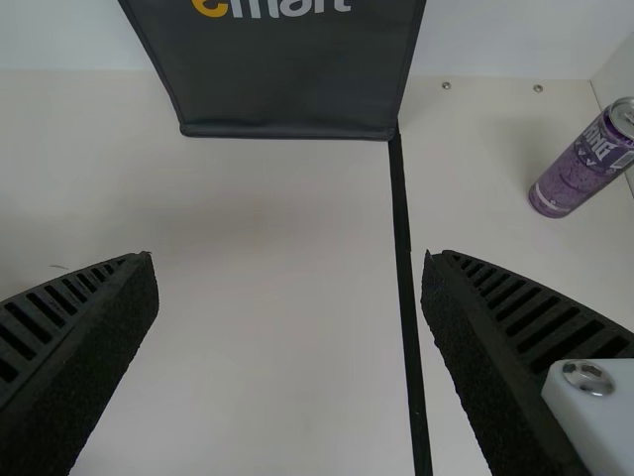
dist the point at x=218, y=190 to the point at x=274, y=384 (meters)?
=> Roughly 0.248 m
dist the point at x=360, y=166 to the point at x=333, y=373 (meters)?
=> Roughly 0.267 m
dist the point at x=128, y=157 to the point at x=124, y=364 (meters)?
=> Roughly 0.495 m
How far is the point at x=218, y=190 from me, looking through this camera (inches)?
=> Roughly 19.8 in
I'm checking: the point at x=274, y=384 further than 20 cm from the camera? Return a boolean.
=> True
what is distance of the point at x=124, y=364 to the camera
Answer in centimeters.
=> Roughly 9.3 cm
